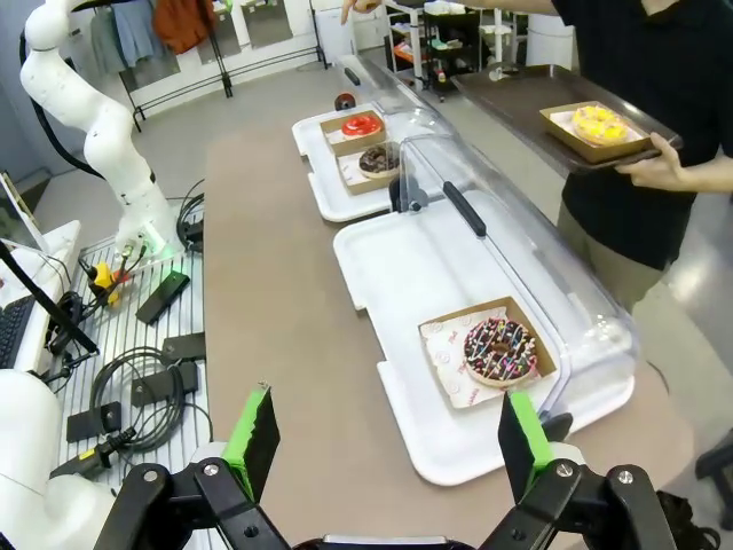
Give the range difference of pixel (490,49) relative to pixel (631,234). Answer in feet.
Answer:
7.9
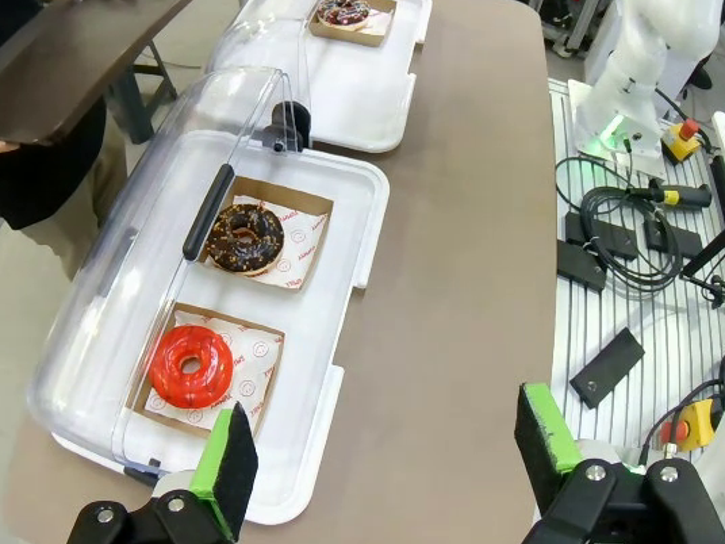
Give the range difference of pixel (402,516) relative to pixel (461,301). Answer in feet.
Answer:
-0.4
